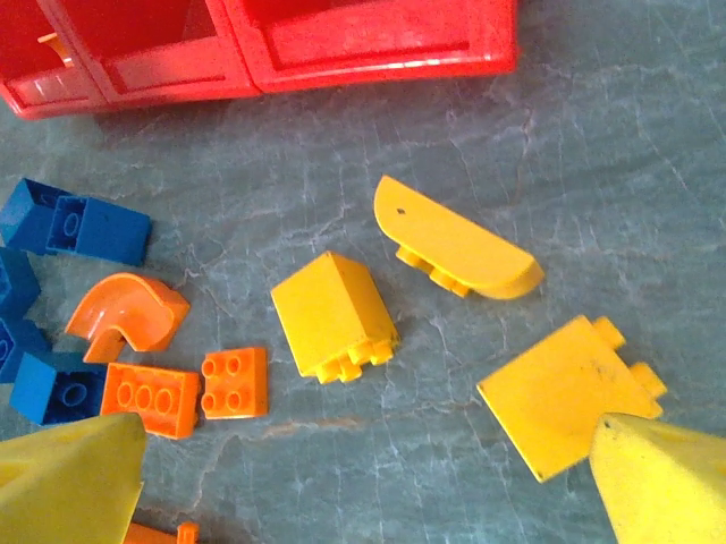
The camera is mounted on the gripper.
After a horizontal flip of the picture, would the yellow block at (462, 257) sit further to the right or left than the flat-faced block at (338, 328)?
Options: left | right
left
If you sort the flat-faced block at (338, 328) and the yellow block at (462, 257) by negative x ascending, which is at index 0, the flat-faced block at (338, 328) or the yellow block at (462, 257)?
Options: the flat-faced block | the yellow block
the yellow block
